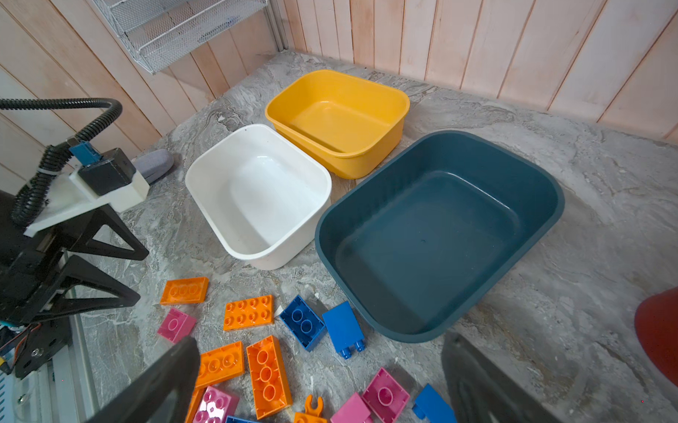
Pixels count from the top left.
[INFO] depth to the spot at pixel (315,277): 0.327 metres
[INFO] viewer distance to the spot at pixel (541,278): 0.290 metres
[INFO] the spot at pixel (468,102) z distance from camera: 0.465 metres
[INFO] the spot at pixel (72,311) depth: 0.215 metres
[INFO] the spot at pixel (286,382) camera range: 0.260 metres
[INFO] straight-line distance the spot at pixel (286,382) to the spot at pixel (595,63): 0.569 metres
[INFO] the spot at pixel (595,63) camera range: 0.385 metres
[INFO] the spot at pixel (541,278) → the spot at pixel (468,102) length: 0.307 metres
